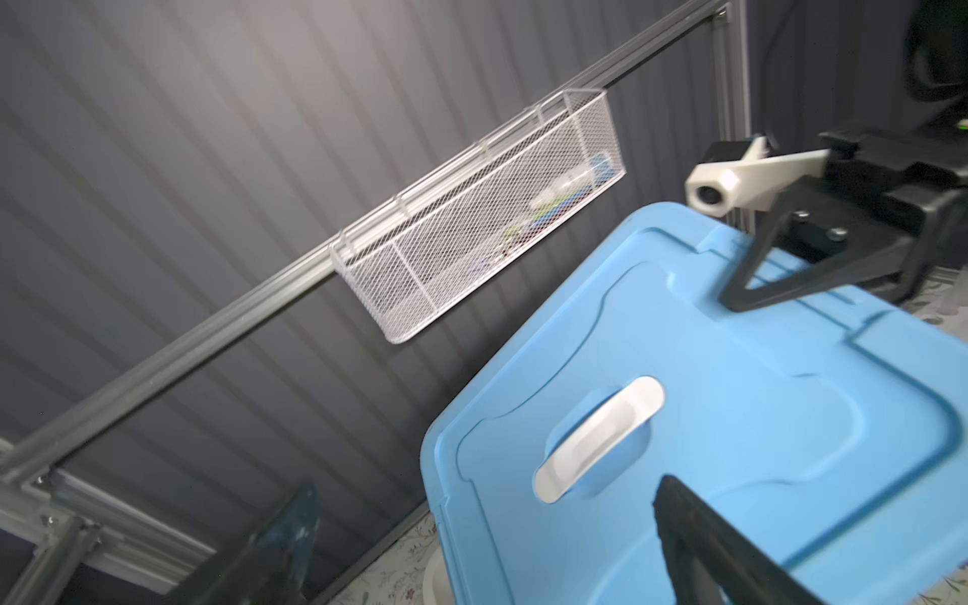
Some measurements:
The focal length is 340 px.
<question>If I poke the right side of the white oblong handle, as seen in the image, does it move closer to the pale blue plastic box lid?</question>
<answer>no</answer>
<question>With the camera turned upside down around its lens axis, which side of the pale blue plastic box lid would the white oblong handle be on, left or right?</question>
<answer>right</answer>
